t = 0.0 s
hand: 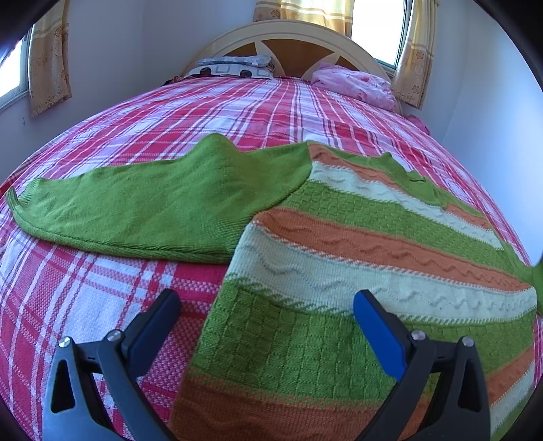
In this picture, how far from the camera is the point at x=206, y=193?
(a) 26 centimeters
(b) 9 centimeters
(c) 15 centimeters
c
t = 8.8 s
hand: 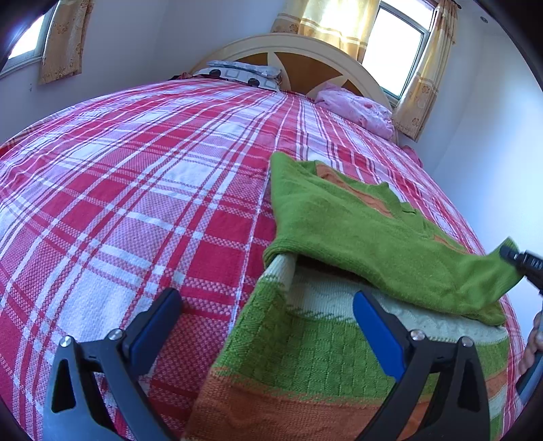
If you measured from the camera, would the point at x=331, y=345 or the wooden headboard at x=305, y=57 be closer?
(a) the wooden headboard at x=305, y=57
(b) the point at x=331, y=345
b
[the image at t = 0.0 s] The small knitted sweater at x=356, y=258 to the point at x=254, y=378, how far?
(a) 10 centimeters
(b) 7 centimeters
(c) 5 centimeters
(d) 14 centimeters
a
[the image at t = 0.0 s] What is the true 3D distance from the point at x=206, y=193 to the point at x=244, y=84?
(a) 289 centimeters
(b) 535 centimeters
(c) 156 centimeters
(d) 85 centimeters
d
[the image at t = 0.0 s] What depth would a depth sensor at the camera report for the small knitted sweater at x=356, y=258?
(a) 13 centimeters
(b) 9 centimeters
a
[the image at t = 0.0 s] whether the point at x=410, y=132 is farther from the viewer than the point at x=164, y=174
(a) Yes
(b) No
a
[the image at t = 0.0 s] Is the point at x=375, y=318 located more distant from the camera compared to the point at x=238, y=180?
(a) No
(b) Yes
a
